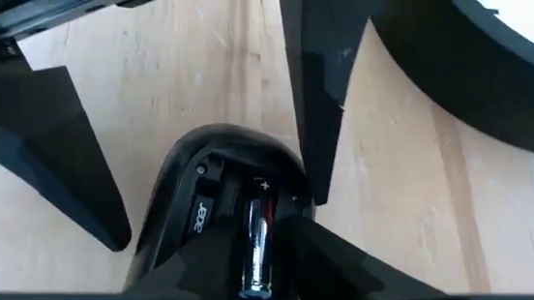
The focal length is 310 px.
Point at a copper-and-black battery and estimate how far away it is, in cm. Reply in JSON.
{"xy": [260, 199], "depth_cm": 9.5}
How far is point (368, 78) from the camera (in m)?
0.158
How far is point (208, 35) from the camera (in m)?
0.158
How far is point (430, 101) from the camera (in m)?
0.156
